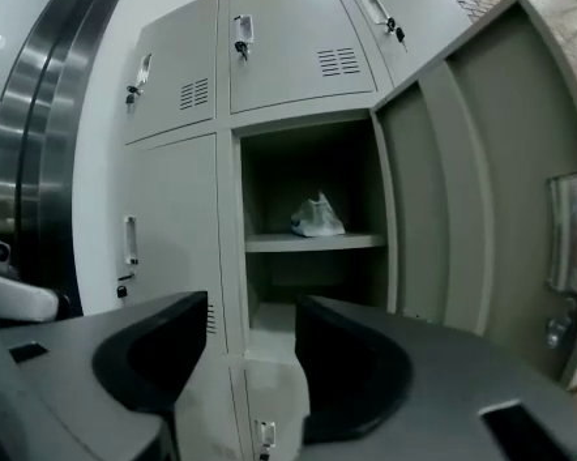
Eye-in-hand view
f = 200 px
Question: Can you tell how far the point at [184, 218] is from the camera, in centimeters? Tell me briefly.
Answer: The camera sees the point at [184, 218] at a depth of 33.8 centimetres.

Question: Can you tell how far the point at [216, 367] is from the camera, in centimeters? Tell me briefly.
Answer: The camera sees the point at [216, 367] at a depth of 35.6 centimetres.

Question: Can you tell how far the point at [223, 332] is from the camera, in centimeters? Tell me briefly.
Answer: The camera sees the point at [223, 332] at a depth of 34.5 centimetres.

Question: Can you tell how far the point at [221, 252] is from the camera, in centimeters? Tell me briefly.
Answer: The camera sees the point at [221, 252] at a depth of 33.3 centimetres.

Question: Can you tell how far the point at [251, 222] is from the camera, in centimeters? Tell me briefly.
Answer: The camera sees the point at [251, 222] at a depth of 51.1 centimetres.

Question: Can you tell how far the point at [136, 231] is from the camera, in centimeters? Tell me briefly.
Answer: The camera sees the point at [136, 231] at a depth of 35.7 centimetres.

